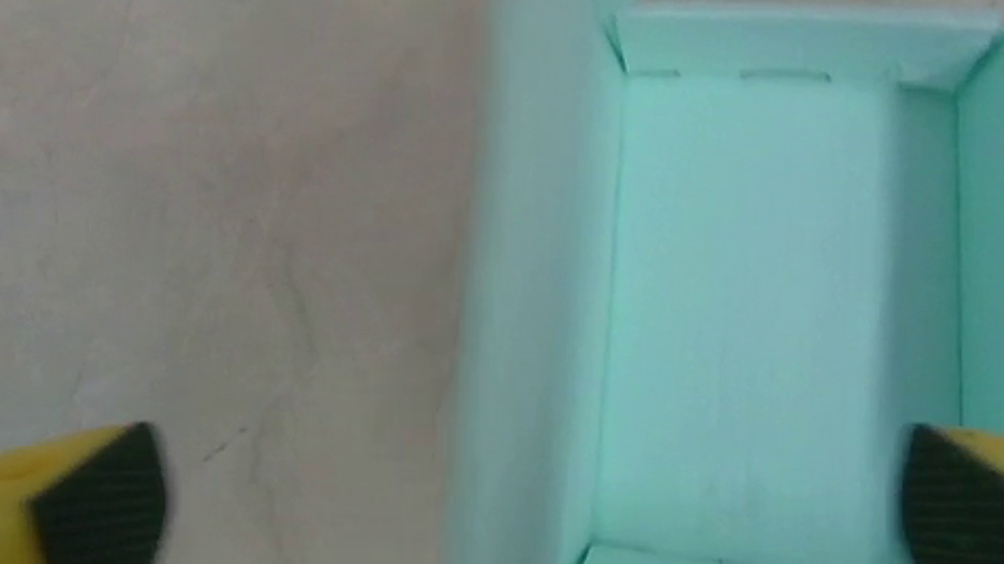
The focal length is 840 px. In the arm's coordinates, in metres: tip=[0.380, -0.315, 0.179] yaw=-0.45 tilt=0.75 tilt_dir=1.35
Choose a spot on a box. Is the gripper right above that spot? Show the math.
Box: pixel (746, 236)
Going straight down, the gripper lands at: (644, 420)
Gap right in the picture ≈ 0.033 m
Gap up in the picture ≈ 0.053 m
Picture right, in the arm's axes = (cos(yaw), sin(yaw)) = (cos(-0.45), sin(-0.45)) = (0.900, -0.435)
Picture up, in the arm's axes = (-sin(yaw), cos(yaw)) = (0.435, 0.900)
Move = gap right × picture right + gap up × picture up = 0.033 × (0.900, -0.435) + 0.053 × (0.435, 0.900) = (0.053, 0.033) m
Goal = tip + move = (0.380, -0.315) + (0.053, 0.033) = (0.433, -0.282) m
Distance to move = √(0.053² + 0.033²) = 0.062 m
Lined up (within 0.02 m)? 0.062 ≥ 0.02, so no
